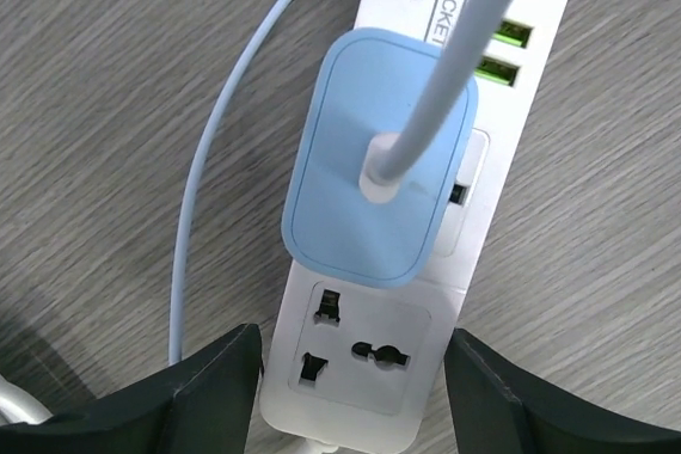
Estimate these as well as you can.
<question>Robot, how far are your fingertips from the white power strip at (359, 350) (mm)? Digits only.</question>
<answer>15</answer>
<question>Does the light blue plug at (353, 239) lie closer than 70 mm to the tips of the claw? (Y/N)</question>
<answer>Y</answer>
